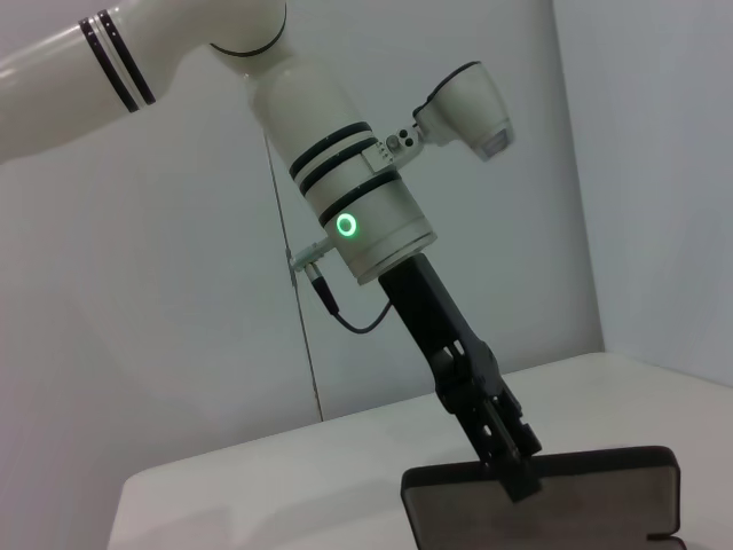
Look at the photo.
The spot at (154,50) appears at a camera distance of 37.6 centimeters.
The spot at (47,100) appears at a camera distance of 36.8 centimeters.
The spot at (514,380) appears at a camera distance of 83.6 centimeters.
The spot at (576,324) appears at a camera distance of 89.2 centimeters.
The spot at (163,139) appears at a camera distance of 75.2 centimeters.
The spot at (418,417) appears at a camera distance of 76.7 centimeters.
